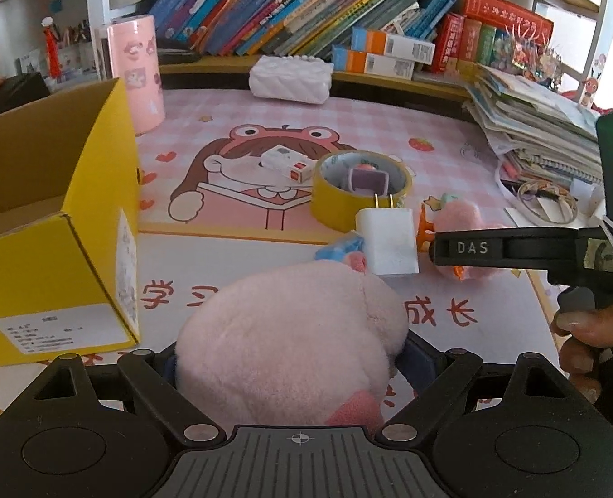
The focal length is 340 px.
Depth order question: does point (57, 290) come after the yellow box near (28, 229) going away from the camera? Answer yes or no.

yes

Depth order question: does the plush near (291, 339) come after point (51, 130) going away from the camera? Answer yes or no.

no

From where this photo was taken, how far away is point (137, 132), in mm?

398 millimeters

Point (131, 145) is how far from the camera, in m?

0.28 meters

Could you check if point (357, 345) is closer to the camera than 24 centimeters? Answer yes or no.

yes

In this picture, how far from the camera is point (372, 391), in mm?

96 millimeters

